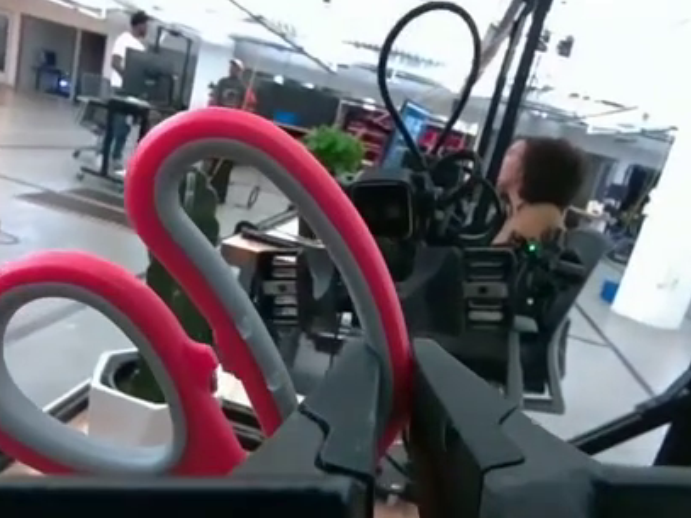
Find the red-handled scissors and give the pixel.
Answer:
[165,309]

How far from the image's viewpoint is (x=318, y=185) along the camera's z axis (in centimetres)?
9.7

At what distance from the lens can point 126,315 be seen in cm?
10.4

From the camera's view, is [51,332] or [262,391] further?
[51,332]

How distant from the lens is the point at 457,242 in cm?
39.2

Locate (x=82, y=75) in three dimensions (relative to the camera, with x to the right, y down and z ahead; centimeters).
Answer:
(-267.0, -185.9, 558.2)

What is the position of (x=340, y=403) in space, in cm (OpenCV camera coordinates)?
(-0.1, 2.0, 7.6)

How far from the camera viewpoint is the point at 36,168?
5524mm

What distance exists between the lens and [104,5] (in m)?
5.40

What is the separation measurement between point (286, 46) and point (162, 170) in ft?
17.95

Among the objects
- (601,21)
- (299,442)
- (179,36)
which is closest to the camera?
(299,442)

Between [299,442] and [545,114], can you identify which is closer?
[299,442]

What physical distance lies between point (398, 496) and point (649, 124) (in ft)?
16.45

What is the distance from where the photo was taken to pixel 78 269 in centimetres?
10.1

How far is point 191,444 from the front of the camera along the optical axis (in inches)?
4.24

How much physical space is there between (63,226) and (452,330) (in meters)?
4.64

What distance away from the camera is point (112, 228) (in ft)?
15.27

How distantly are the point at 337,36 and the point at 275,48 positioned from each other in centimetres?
59.3
